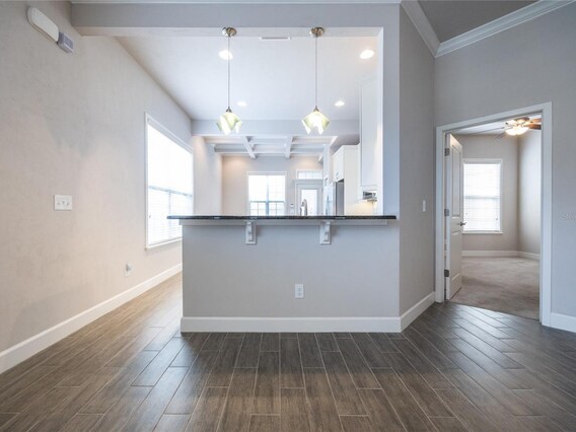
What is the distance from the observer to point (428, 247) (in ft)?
10.2

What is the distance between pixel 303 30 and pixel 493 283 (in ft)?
14.2

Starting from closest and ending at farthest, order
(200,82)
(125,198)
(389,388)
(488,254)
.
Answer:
(389,388), (125,198), (200,82), (488,254)

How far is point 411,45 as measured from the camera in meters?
2.75

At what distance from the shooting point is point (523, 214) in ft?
21.9

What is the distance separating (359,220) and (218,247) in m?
1.27

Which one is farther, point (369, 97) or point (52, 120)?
point (369, 97)

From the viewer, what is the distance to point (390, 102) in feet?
8.36

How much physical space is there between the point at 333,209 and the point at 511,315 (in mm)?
3349

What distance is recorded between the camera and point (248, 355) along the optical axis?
202cm

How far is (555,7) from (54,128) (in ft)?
14.9

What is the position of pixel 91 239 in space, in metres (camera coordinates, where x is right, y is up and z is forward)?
(-1.96, -0.24, 2.61)

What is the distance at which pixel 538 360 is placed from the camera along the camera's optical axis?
2.06 m

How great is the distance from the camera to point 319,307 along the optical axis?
2466 millimetres

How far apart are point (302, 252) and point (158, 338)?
1442 millimetres

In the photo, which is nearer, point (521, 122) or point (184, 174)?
point (521, 122)

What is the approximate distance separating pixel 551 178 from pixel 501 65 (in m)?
1.24

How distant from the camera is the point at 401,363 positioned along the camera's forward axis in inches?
77.4

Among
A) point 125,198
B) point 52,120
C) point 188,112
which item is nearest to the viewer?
point 52,120

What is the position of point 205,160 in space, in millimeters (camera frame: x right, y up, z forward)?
(-2073, 1377, 6701)

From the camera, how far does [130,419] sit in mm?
1372

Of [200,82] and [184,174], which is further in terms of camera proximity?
[184,174]

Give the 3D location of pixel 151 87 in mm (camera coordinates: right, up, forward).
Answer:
(-1966, 1842, 3822)
